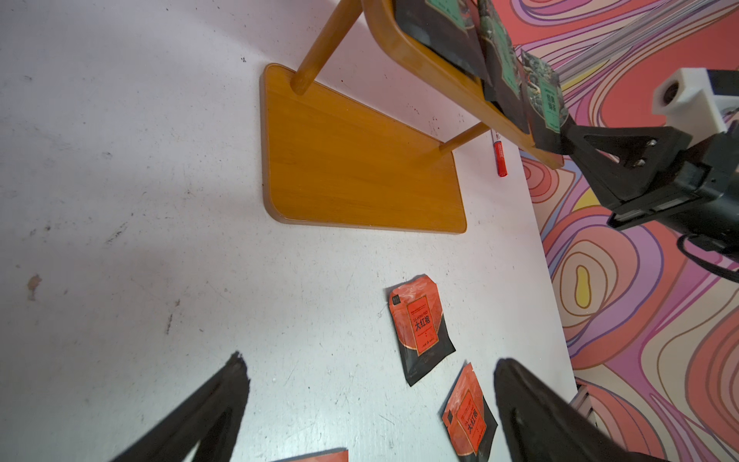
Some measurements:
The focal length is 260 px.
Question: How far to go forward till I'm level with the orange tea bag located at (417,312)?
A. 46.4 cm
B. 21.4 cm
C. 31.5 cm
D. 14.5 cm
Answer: D. 14.5 cm

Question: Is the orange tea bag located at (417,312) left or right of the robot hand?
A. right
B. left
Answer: A. right

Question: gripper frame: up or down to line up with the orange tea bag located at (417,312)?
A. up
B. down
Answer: B. down

